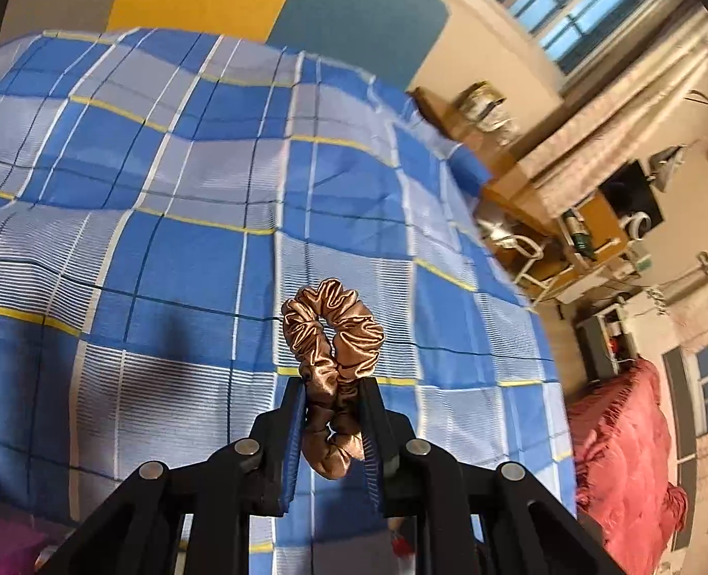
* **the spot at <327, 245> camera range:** 37.2 centimeters.
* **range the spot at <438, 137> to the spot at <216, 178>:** 65.3 centimeters.
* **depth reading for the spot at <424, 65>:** 90.3 centimeters.
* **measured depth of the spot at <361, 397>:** 9.9 centimeters.
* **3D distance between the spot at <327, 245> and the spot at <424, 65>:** 95.9 centimeters.
